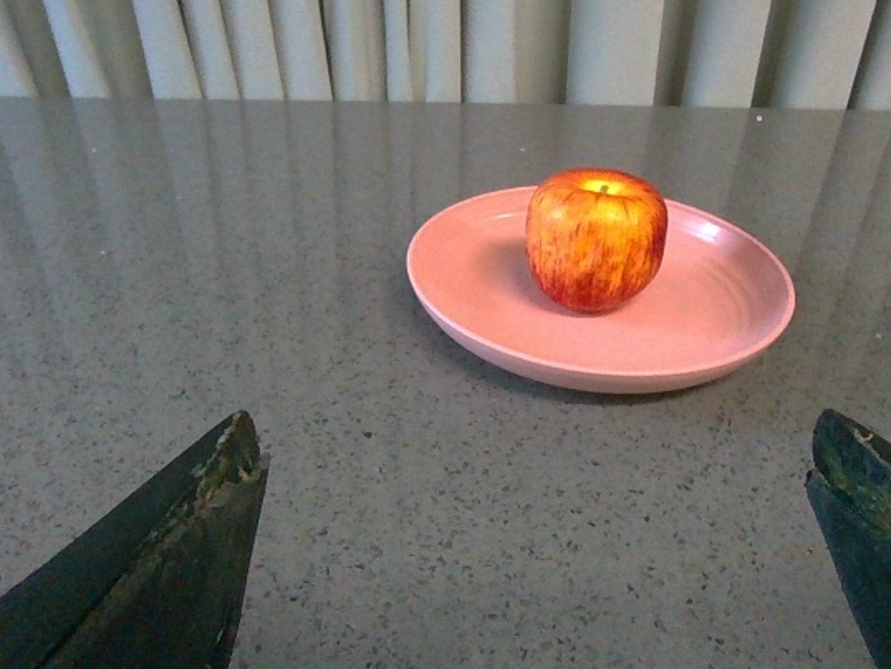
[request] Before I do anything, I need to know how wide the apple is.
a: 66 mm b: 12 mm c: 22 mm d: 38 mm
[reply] a
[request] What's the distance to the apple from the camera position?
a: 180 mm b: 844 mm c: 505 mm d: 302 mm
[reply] d
